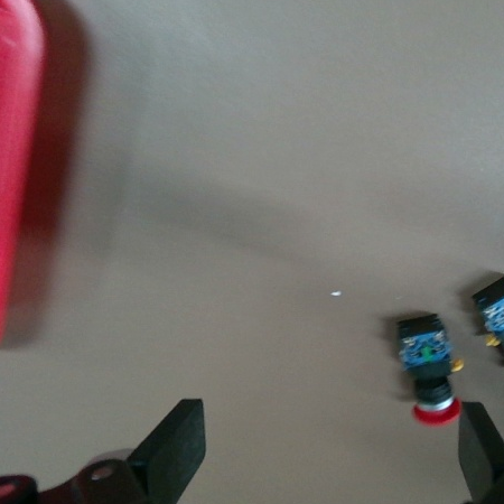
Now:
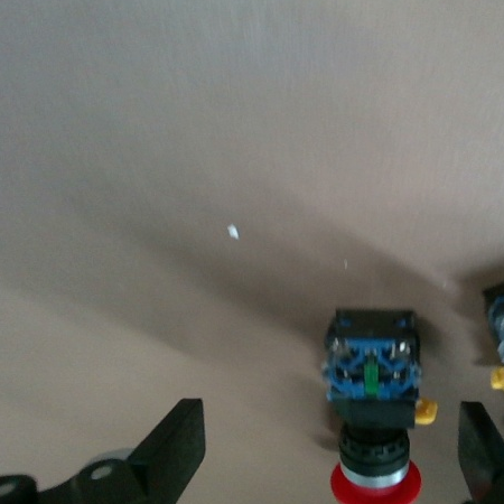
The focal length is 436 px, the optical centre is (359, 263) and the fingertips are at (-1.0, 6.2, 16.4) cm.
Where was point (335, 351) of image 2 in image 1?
[405, 344]
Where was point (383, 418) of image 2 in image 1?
[435, 372]
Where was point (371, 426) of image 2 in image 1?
[430, 377]
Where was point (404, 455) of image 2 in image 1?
[449, 390]
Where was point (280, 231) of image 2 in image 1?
[361, 288]
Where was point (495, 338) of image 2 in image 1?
[482, 320]
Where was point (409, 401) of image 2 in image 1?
[446, 361]
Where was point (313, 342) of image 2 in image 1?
[389, 341]
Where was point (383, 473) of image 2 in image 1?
[440, 401]
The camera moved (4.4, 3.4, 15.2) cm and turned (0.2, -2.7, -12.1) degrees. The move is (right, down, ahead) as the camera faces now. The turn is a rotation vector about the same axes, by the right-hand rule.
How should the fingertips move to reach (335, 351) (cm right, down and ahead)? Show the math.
In image 1: (405, 344)
Lens distortion: small
With the camera's turn undone = (405, 344) rotated by (-0.2, 2.7, 12.1) degrees = (407, 356)
Parallax in x = 407 - 335 = 72 px
Pixels from centre = 407 - 359 = 48 px
Depth = (focal length · move right - pixels from centre · move ahead) / parallax = (436 · 4.4 - 48 · 15.2) / 72 = (1918.4 - 729.6) / 72 = 1188.8 / 72 = 16.5 cm
Right of the camera = (x - centre x) · depth / focal length = (335 - 359) · 16.5 / 436 = -0.9 cm
Down from the camera = (y - centre y) · depth / focal length = (351 - 263) · 16.5 / 436 = 3.3 cm
Offset = (right, down, depth) - fingertips = (-0.9, 3.3, 16.5) - (-1.0, 6.2, 16.4) = (0.1, -2.9, 0.1) cm
Between the fingers? no
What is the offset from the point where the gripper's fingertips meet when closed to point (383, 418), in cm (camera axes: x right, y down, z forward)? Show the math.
In image 1: (435, 372)
Lens distortion: small
With the camera's turn undone = (435, 372) rotated by (-0.2, 2.7, 12.1) degrees = (431, 390)
Parallax in x = 431 - 383 = 48 px
Pixels from centre = 431 - 359 = 72 px
Depth = (focal length · move right - pixels from centre · move ahead) / parallax = (436 · 4.4 - 72 · 15.2) / 48 = (1918.4 - 1094.4) / 48 = 824 / 48 = 17.2 cm
Right of the camera = (x - centre x) · depth / focal length = (383 - 359) · 17.2 / 436 = 0.9 cm
Down from the camera = (y - centre y) · depth / focal length = (418 - 263) · 17.2 / 436 = 6.1 cm
Offset = (right, down, depth) - fingertips = (0.9, 6.1, 17.2) - (-1.0, 6.2, 16.4) = (1.9, -0.1, 0.8) cm
Between the fingers? maybe
